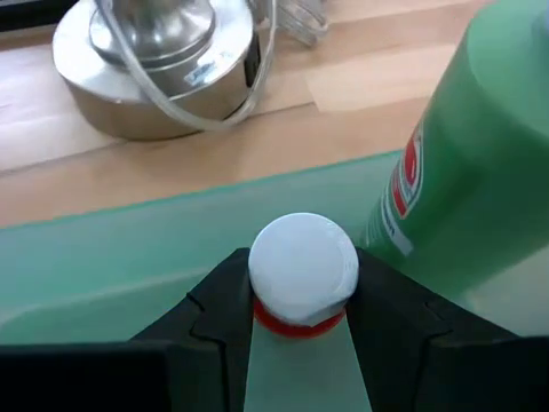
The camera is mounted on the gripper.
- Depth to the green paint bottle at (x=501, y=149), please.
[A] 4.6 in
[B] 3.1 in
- B
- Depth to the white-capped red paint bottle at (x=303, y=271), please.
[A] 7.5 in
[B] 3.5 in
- B
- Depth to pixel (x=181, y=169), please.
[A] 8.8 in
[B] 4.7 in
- A
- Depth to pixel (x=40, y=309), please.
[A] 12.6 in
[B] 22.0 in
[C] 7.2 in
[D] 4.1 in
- C
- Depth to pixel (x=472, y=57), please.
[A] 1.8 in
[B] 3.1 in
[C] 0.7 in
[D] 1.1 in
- B
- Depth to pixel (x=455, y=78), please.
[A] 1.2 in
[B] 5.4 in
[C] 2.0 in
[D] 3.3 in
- D
